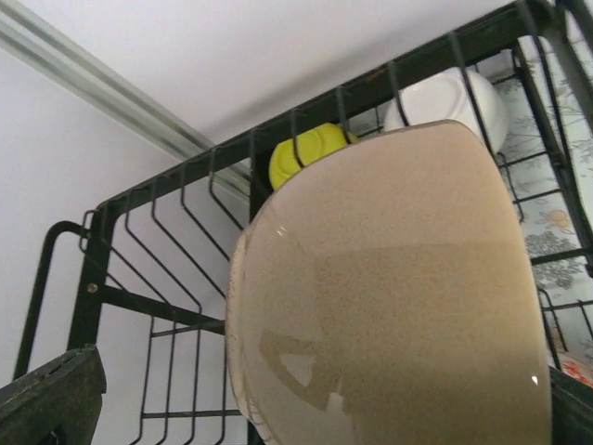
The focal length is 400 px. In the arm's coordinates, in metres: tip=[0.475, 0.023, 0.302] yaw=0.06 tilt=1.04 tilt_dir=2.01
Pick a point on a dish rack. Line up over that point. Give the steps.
Dish rack: at (592, 418)
Where the gripper would land: (288, 367)
Gap right in the picture ≈ 0.056 m
Gap up in the picture ≈ -0.012 m
Picture right, in the arm's axes = (cos(yaw), sin(yaw)) = (cos(0.06), sin(0.06)) = (0.998, 0.060)
Picture up, in the arm's axes = (-sin(yaw), cos(yaw)) = (-0.060, 0.998)
Move = gap right × picture right + gap up × picture up = 0.056 × (0.998, 0.060) + (-0.012) × (-0.060, 0.998) = (0.057, -0.009) m
New position = tip + move = (0.475, 0.023) + (0.057, -0.009) = (0.532, 0.014) m
Length of the move = √(0.057² + (-0.009)²) = 0.058 m
Lined up already (within 0.02 m)? 0.058 ≥ 0.02, so no
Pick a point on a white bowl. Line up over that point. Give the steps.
White bowl: at (436, 101)
Where the gripper would land: (288, 367)
Gap right in the picture ≈ 0.023 m
Gap up in the picture ≈ 0.245 m
Picture right, in the arm's axes = (cos(yaw), sin(yaw)) = (cos(0.06), sin(0.06)) = (0.998, 0.060)
Picture up, in the arm's axes = (-sin(yaw), cos(yaw)) = (-0.060, 0.998)
Move = gap right × picture right + gap up × picture up = 0.023 × (0.998, 0.060) + 0.245 × (-0.060, 0.998) = (0.008, 0.246) m
New position = tip + move = (0.475, 0.023) + (0.008, 0.246) = (0.483, 0.269) m
Length of the move = √(0.008² + 0.246²) = 0.246 m
Lined up already (within 0.02 m)? 0.246 ≥ 0.02, so no
